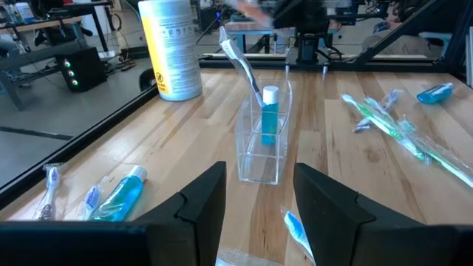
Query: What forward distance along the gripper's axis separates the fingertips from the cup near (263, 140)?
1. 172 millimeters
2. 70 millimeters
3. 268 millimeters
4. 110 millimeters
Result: 3.
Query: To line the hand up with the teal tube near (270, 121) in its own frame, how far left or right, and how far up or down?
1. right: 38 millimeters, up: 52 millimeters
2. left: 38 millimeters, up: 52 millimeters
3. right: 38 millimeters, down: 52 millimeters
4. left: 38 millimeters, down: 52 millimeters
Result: 3.
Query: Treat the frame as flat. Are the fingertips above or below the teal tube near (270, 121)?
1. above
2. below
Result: 2.
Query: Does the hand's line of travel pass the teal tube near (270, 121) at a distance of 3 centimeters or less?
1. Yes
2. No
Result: 2.
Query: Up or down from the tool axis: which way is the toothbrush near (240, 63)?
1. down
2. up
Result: 2.
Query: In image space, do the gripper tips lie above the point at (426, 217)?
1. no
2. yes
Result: 2.
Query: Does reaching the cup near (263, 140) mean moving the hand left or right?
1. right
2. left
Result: 1.
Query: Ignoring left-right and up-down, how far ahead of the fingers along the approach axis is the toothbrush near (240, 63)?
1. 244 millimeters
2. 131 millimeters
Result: 1.
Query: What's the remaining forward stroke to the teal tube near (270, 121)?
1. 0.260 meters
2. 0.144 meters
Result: 1.
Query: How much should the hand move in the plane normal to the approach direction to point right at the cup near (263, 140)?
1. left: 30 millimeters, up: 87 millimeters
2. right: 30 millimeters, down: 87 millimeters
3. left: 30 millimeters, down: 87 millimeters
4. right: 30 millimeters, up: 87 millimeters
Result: 2.
